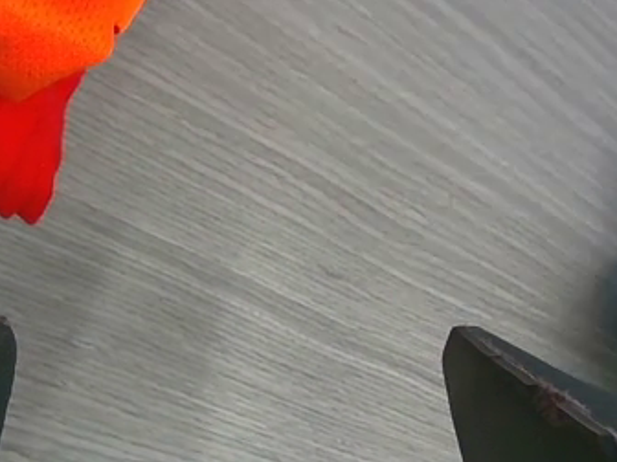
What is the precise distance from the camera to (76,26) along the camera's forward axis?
112mm

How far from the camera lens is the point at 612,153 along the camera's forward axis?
36.8cm

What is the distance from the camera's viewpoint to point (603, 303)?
34.8cm

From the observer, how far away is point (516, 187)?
0.321m

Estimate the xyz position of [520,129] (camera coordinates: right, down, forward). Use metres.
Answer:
(0.093, -0.045, 0.326)

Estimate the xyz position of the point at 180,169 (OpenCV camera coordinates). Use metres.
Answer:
(-0.040, -0.019, 0.223)

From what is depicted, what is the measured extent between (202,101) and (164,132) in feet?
0.060

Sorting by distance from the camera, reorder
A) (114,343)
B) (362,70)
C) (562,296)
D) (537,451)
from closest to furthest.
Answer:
(537,451)
(114,343)
(362,70)
(562,296)

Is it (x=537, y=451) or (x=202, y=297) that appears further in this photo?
(x=202, y=297)

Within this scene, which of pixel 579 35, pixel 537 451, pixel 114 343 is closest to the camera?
pixel 537 451

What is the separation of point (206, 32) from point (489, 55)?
141mm

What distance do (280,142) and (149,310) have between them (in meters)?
0.075

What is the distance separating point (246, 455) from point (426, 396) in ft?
0.264

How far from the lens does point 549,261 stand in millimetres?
327

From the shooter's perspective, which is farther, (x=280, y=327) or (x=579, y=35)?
(x=579, y=35)

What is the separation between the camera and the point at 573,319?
333 mm

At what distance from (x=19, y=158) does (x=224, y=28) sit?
0.393ft

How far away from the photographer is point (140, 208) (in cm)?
21.3

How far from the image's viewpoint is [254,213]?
23.7 centimetres

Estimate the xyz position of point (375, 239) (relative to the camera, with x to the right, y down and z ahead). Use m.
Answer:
(0.024, 0.003, 0.268)

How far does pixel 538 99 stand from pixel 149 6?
0.192 meters

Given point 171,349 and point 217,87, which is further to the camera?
point 217,87

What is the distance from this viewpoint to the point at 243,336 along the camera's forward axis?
229 mm
